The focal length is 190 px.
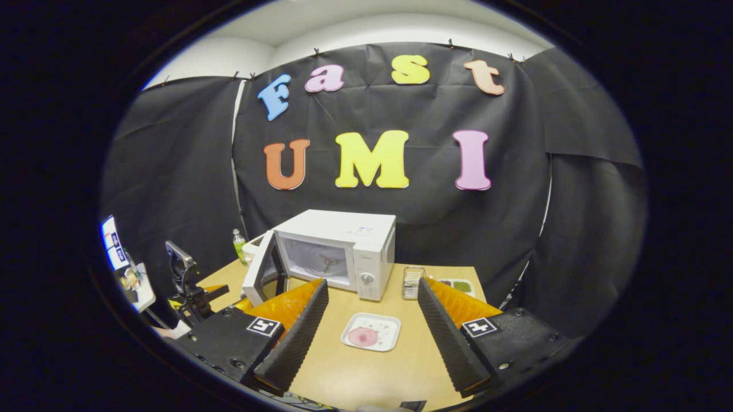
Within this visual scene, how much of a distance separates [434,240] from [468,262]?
229 millimetres

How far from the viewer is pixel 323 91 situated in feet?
2.327

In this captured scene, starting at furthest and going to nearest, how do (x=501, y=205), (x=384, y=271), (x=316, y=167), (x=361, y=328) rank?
(x=316, y=167)
(x=501, y=205)
(x=384, y=271)
(x=361, y=328)

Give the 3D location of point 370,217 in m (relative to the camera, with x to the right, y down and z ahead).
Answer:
(0.011, 0.027, 0.728)

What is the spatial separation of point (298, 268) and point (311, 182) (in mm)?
464

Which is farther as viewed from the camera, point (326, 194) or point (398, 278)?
point (326, 194)

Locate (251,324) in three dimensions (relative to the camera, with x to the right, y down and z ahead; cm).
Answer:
(-6.0, 6.6, 6.1)

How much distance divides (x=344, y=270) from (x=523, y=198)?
0.851m

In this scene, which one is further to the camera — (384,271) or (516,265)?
(516,265)

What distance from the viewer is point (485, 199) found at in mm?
664

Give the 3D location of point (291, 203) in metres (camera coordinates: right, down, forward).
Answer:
(-0.410, -0.044, 0.923)

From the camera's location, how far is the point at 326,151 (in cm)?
80.6

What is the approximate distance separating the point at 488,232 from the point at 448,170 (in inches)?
14.47

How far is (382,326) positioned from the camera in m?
0.439

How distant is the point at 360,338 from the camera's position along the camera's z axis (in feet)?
1.277

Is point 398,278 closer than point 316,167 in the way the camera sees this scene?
Yes

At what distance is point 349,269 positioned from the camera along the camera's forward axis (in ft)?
1.852

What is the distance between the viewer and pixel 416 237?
0.813 m

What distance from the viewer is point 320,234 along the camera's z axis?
1.886 ft

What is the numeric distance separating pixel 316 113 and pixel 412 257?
3.034 feet

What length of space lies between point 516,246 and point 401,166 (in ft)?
2.373

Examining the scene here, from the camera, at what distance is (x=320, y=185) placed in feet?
2.806

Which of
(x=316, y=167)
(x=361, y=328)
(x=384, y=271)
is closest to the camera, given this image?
(x=361, y=328)
